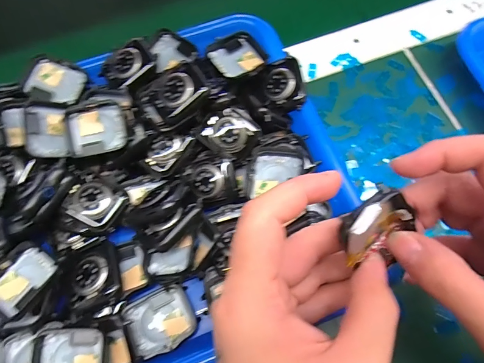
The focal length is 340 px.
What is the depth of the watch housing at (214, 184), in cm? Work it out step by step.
Endpoints: (183, 175), (235, 175)
Actual size ≈ 3.8 cm
Apparent size = 235 - 183 = 52 px
Distance from the camera = focal length · actual size / apparent size = 340 · 3.8 / 52 = 24.8 cm
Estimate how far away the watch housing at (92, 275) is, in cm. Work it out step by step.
Endpoints: (95, 244), (95, 307)
Actual size ≈ 4.3 cm
Apparent size = 307 - 244 = 63 px
Distance from the camera = focal length · actual size / apparent size = 340 · 4.3 / 63 = 23.2 cm
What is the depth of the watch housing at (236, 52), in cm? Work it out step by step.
Endpoints: (223, 37), (250, 74)
Actual size ≈ 3.7 cm
Apparent size = √((250 - 223)² + (74 - 37)²) = 46 px
Distance from the camera = focal length · actual size / apparent size = 340 · 3.7 / 46 = 27.3 cm
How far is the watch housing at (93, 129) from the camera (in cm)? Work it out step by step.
Endpoints: (67, 133), (126, 122)
Actual size ≈ 4.2 cm
Apparent size = √((126 - 67)² + (133 - 122)²) = 60 px
Distance from the camera = focal length · actual size / apparent size = 340 · 4.2 / 60 = 23.8 cm
